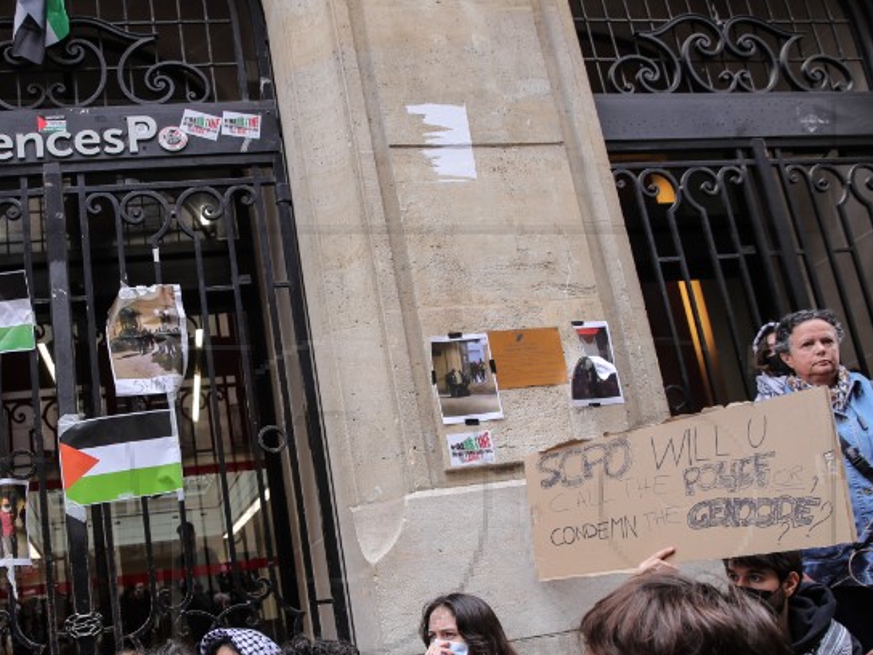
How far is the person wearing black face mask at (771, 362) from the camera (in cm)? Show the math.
Opposite edges: (767, 322), (774, 396)
True size ≈ 35.2 cm
Apparent size = √((774 − 767)² + (396 − 322)²) = 74 px
Focal length ≈ 940 px
Distance = focal length × true size ÷ apparent size = 940 × 35.2 ÷ 74 = 447.1 cm
